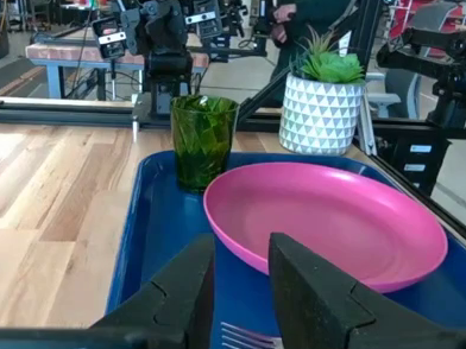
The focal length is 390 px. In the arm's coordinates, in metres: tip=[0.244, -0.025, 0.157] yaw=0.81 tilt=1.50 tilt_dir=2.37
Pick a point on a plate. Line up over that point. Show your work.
Plate: pixel (327, 223)
Going straight down, the gripper lands: below the picture
Gap right in the picture ≈ 0.134 m
Gap up in the picture ≈ 0.302 m
Picture right, in the arm's axes = (cos(yaw), sin(yaw)) = (cos(0.81), sin(0.81)) = (0.689, 0.724)
Picture up, in the arm's axes = (-sin(yaw), cos(yaw)) = (-0.724, 0.689)
Move = gap right · picture right + gap up · picture up = 0.134 · (0.689, 0.724) + 0.302 · (-0.724, 0.689) = (-0.126, 0.305) m
Goal = tip + move = (0.244, -0.025) + (-0.126, 0.305) = (0.118, 0.280) m
Length of the move = √((-0.126)² + 0.305²) = 0.330 m
Lined up before moving (within 0.02 m)? 0.330 ≥ 0.02, so no
